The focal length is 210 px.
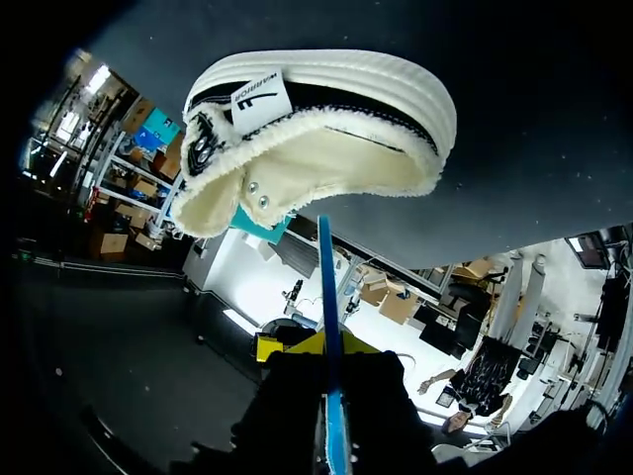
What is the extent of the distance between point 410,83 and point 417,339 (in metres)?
3.35

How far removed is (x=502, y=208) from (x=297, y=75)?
6.73 inches

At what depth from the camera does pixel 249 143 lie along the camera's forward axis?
0.272 feet

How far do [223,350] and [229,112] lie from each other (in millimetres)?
3987

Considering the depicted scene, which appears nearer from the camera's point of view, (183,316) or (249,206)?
(249,206)

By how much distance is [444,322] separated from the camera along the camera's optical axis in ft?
8.66

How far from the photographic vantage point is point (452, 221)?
7.81 inches

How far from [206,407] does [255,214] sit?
10.959 feet

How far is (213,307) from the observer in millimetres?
3407

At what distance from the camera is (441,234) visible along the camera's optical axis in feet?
0.82

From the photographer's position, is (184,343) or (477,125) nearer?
(477,125)

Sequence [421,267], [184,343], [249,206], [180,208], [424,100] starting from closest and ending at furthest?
[424,100] → [180,208] → [249,206] → [421,267] → [184,343]

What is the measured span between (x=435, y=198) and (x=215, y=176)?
0.609ft

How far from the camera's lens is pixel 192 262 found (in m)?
3.55

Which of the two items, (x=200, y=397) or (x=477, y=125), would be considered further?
(x=200, y=397)

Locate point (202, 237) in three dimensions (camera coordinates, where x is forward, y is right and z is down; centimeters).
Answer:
(15.1, -10.8, -1.3)

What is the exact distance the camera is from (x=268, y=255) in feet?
11.25

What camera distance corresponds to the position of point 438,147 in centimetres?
7.6

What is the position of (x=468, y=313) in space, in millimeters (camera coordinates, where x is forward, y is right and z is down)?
(1833, 1497, 656)

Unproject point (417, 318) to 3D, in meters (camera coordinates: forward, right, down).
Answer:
(2.777, 1.289, 0.965)

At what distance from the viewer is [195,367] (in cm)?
242.3

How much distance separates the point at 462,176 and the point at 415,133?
8.7 cm

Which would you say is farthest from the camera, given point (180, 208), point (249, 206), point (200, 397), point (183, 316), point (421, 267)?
point (183, 316)
